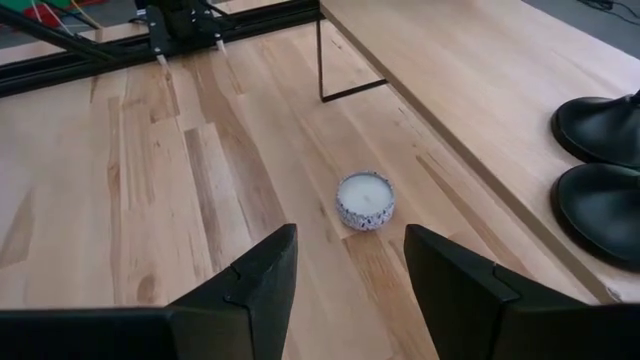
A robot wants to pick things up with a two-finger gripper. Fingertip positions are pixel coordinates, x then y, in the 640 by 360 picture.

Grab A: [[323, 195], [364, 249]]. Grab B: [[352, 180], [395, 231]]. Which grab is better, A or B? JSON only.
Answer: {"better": "B", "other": "slips"}

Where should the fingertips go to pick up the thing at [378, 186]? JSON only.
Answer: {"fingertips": [[327, 205], [401, 212]]}

